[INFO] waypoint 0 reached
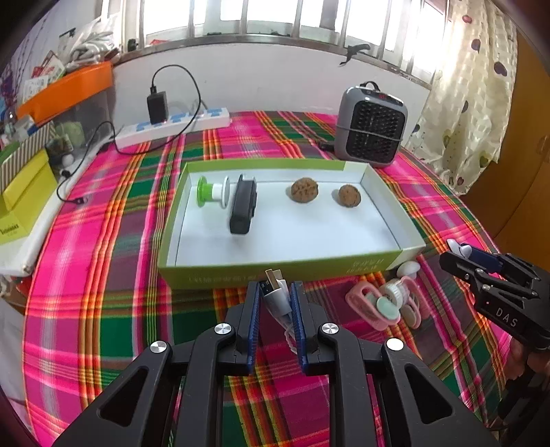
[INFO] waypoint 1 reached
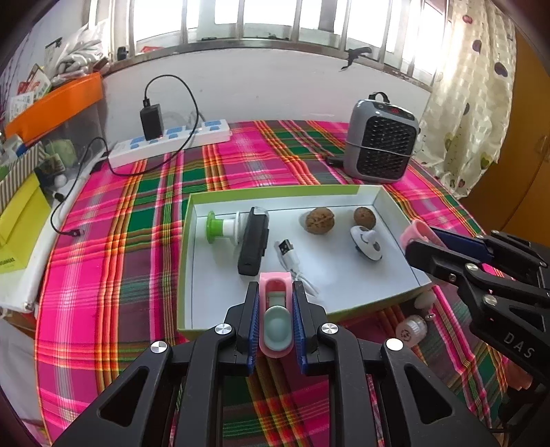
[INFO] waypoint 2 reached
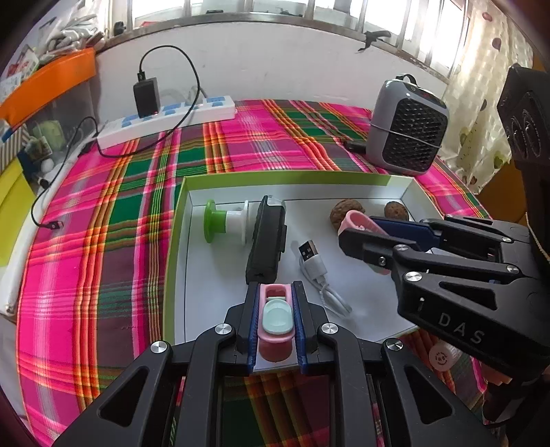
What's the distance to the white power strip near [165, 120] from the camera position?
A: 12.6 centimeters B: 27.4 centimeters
B

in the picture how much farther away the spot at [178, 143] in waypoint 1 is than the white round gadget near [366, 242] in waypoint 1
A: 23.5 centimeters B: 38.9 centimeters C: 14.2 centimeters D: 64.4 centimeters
C

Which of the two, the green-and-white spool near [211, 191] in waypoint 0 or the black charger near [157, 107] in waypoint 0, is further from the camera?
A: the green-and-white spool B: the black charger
B

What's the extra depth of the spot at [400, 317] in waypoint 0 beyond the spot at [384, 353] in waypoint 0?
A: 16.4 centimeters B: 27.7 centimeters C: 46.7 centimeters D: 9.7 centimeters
D

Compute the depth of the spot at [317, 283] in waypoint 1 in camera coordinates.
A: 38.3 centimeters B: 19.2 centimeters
B

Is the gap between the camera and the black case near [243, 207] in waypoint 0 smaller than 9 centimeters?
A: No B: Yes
A

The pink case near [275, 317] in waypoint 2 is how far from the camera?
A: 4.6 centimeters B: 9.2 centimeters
B

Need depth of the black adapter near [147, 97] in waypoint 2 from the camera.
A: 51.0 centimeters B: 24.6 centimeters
B

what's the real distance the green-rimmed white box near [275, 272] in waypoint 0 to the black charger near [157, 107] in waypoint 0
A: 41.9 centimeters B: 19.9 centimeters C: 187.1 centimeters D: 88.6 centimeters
A

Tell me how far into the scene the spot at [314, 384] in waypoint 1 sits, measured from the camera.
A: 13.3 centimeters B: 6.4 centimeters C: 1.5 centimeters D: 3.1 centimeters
A

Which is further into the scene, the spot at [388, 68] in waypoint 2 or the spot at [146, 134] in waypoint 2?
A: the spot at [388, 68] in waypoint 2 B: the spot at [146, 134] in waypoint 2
A

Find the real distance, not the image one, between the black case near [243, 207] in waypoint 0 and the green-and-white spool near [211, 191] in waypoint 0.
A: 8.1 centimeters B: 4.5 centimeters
B

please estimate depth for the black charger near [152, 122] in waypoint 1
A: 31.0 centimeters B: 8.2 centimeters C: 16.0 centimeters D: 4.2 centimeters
A

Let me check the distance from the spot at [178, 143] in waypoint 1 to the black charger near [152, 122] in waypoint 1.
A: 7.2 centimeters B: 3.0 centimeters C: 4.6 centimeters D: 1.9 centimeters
A

